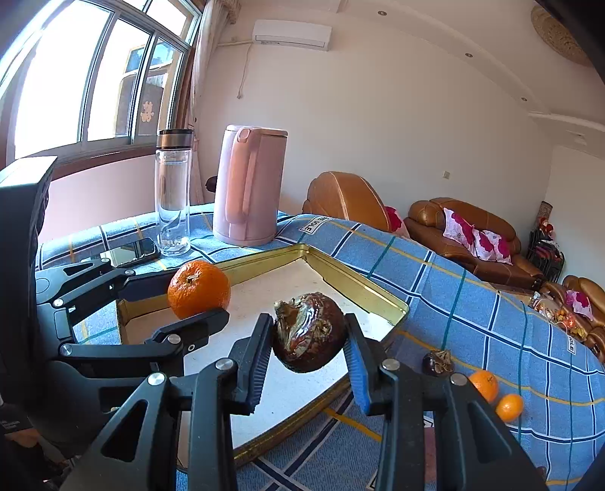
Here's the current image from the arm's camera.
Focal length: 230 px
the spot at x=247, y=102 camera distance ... 1.97m
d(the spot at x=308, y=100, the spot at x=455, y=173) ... 1.95m
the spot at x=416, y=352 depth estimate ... 0.25m
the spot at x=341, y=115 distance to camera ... 2.07m
